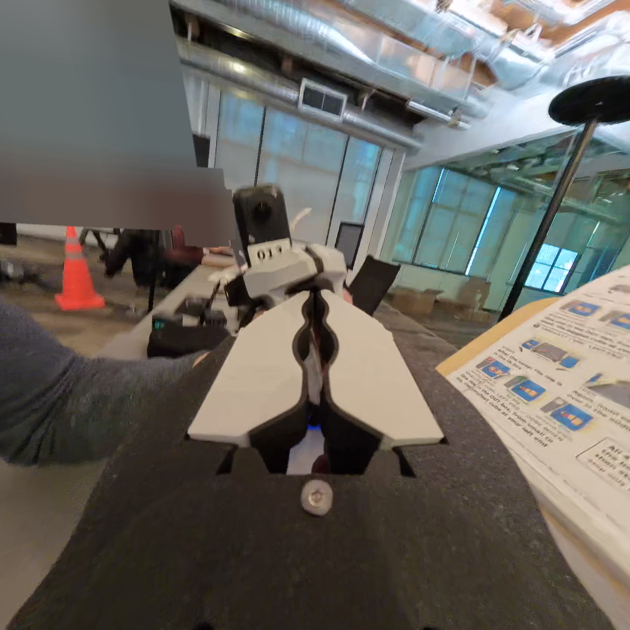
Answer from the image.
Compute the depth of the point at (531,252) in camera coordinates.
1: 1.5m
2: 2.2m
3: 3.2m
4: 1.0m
1
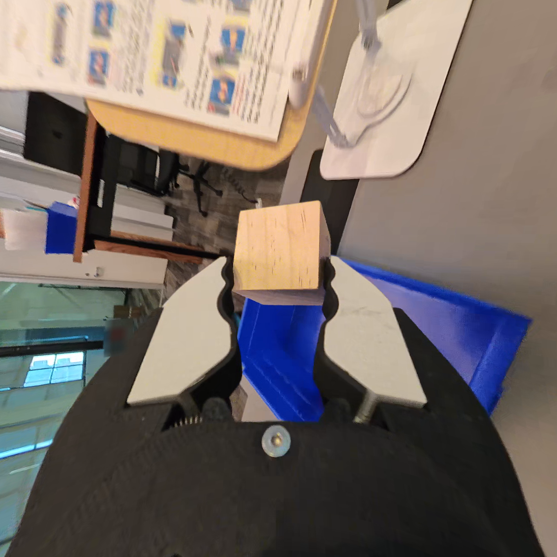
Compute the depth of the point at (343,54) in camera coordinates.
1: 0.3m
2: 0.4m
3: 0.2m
2
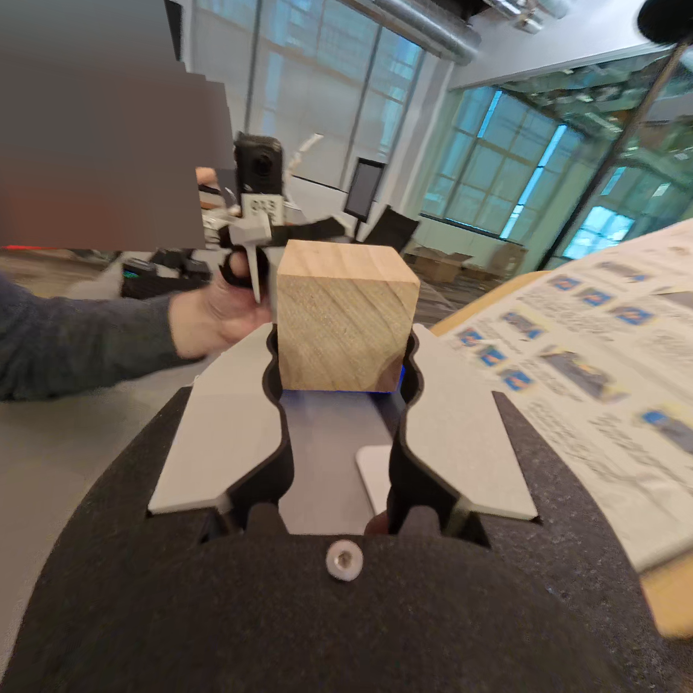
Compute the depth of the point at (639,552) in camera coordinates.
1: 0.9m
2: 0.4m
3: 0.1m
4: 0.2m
4
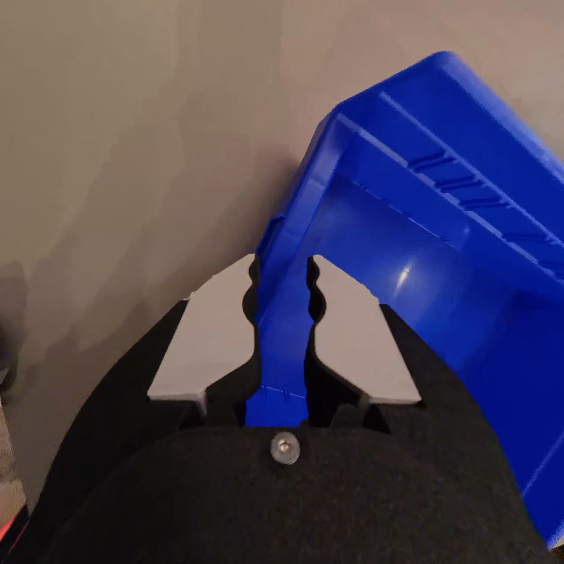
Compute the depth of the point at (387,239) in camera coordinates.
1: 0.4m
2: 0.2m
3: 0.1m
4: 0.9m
2
